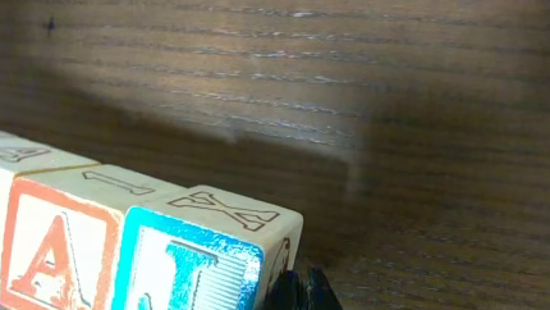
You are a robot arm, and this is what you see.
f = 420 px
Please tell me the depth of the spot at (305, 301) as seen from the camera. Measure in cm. Approximately 7.9cm
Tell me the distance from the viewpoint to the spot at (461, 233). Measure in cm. Approximately 9.3cm
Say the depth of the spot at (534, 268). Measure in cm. Approximately 8.9cm
